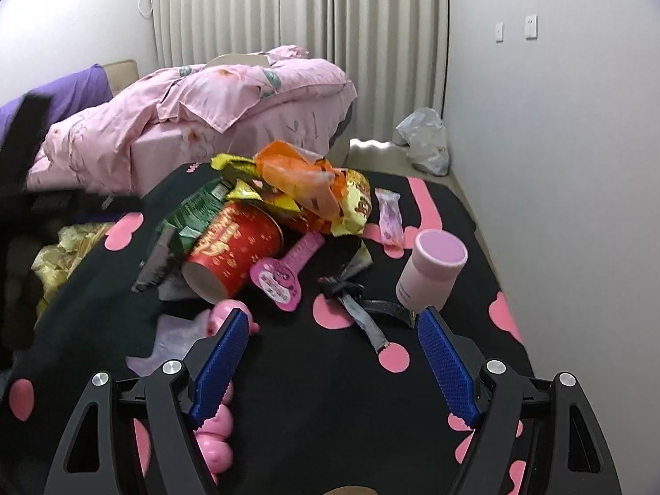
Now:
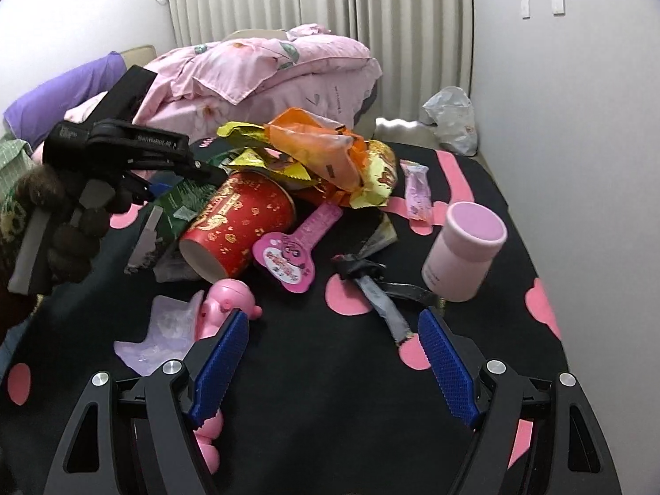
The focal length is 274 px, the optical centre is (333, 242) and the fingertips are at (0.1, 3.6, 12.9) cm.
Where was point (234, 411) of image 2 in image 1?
[242, 415]
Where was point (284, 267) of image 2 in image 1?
[276, 288]
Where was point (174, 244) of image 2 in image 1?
[179, 267]
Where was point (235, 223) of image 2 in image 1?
[235, 250]
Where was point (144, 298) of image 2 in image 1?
[149, 316]
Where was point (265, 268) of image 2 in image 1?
[260, 289]
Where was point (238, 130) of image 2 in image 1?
[230, 164]
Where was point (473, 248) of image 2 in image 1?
[439, 270]
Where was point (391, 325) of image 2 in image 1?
[370, 336]
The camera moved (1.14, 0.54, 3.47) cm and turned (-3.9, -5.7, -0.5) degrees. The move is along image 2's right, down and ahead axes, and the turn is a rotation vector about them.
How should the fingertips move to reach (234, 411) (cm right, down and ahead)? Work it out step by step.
Match in image 1: (242, 415)
Lens distortion: large, but it has little effect on this depth
Without the rotation = (242, 415) rotated by (3.9, 5.7, 0.5) degrees = (273, 385)
Parallax in x = 273 - 234 = 39 px
Pixels from centre = 273 - 333 = -60 px
Depth = (focal length * move right - pixels from centre * move ahead) / parallax = (274 * 1.14 - (-60) * 3.47) / 39 = (312.36 - (-208.2)) / 39 = 520.56 / 39 = 13.3 cm
Right of the camera: about -5.9 cm
Down from the camera: about 10.1 cm
Offset = (right, down, depth) - fingertips = (-5.9, 10.1, 13.3) - (0.1, 3.6, 12.9) = (-6.0, 6.5, 0.4) cm
Between the fingers? no
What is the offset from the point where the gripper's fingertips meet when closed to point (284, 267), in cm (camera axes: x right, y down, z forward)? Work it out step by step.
Match in image 1: (276, 288)
Lens distortion: small
Without the rotation = (276, 288) rotated by (3.9, 5.7, 0.5) degrees = (304, 268)
Parallax in x = 304 - 284 = 20 px
Pixels from centre = 304 - 333 = -29 px
Depth = (focal length * move right - pixels from centre * move ahead) / parallax = (274 * 1.14 - (-29) * 3.47) / 20 = (312.36 - (-100.63)) / 20 = 412.99 / 20 = 20.6 cm
Right of the camera = (x - centre x) * depth / focal length = (284 - 333) * 20.6 / 274 = -3.7 cm
Down from the camera = (y - centre y) * depth / focal length = (267 - 242) * 20.6 / 274 = 1.9 cm
Offset = (right, down, depth) - fingertips = (-3.7, 1.9, 20.6) - (0.1, 3.6, 12.9) = (-3.8, -1.7, 7.7) cm
Between the fingers? no
